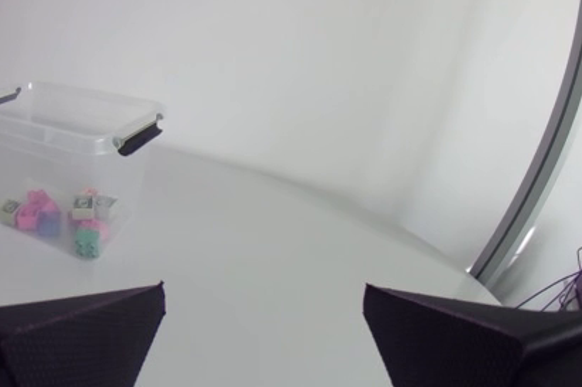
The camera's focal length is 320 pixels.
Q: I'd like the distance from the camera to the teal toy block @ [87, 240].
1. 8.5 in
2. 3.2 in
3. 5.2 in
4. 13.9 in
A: 4
